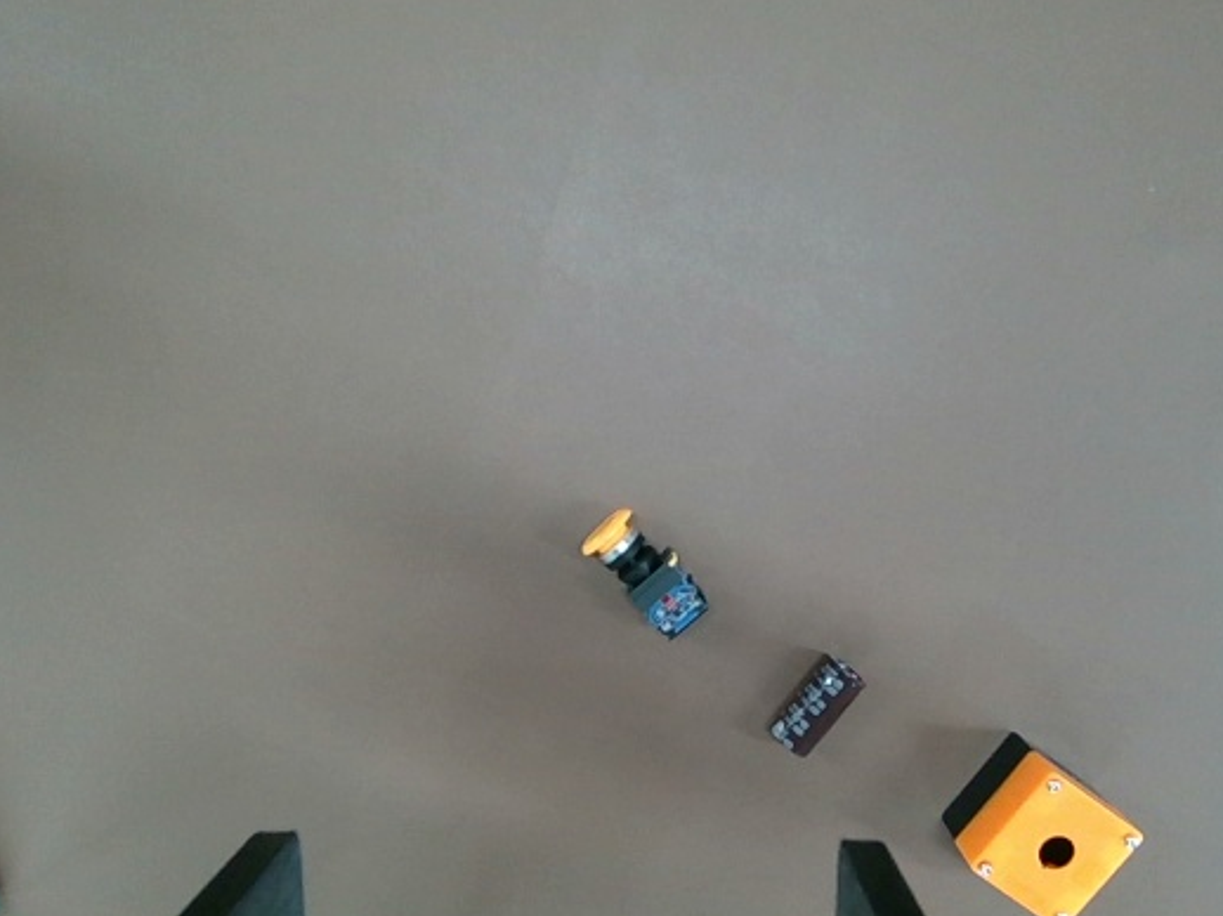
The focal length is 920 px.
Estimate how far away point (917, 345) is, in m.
0.550
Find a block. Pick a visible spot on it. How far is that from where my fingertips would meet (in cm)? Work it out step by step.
Where the fingertips would meet: pixel (578, 862), depth ≈ 16.4 cm
Block: pixel (1028, 827), depth ≈ 53.3 cm
Ahead = object depth - fingertip depth = 53.3 - 16.4 = 36.9 cm
Right of the fingertips ≈ 24.0 cm
Down from the fingertips ≈ 11.5 cm
Straight-line distance = sqrt(ahead^2 + right^2 + down^2) = sqrt(36.9^2 + 24.0^2 + 11.5^2) = 45.5 cm
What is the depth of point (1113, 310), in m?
0.542
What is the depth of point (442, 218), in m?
0.547
